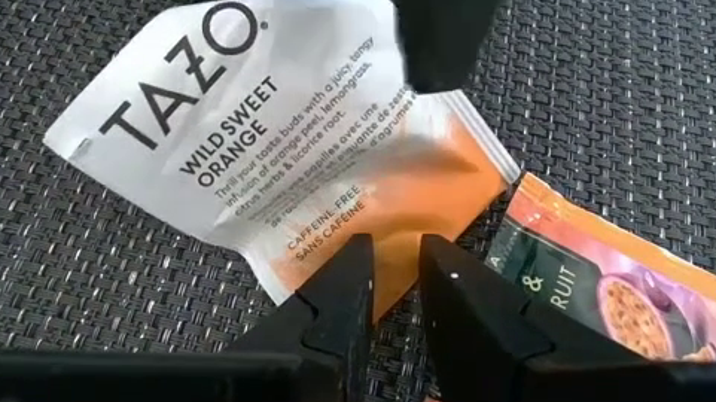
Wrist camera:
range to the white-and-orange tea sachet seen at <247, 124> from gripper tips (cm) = 4.2
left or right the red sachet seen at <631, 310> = right
